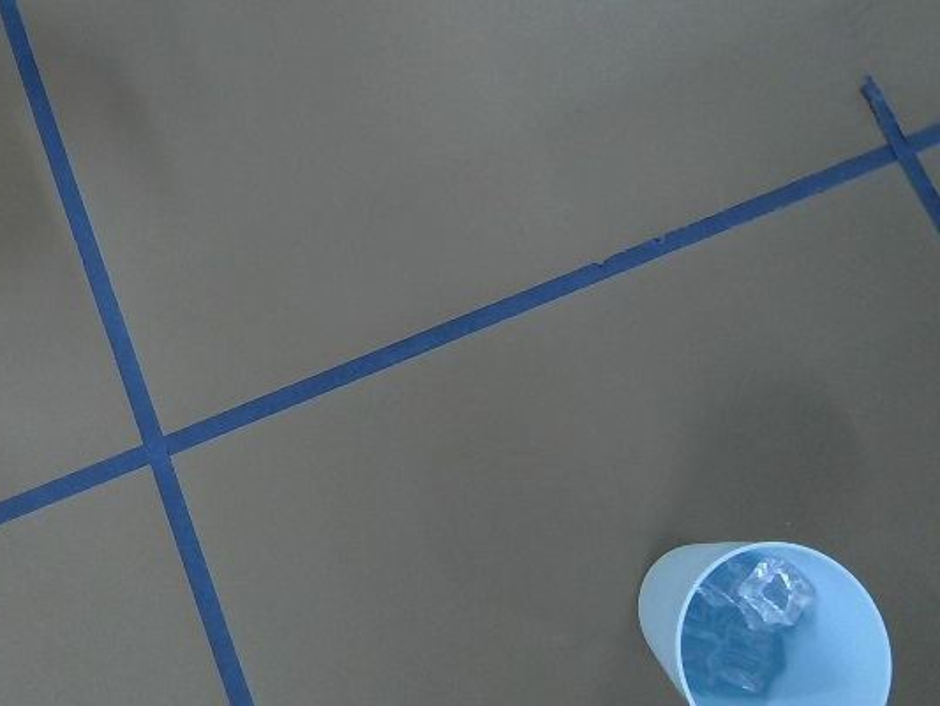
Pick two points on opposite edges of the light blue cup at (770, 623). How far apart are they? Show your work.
Physical size ≈ 9.5 cm
Edges: (641, 623), (882, 623)
Size in pixels = 882 − 641 = 241 px
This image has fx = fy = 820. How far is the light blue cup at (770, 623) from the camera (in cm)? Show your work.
Distance = focal length × physical size / size in pixels = 820 × 9.5 / 241 = 32.3 cm
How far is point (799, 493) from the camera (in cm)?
38.1
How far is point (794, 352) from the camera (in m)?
0.394
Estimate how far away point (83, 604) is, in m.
0.380
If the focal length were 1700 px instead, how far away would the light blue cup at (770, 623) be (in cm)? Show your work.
Distance = focal length × physical size / size in pixels = 1700 × 9.5 / 241 = 67.0 cm
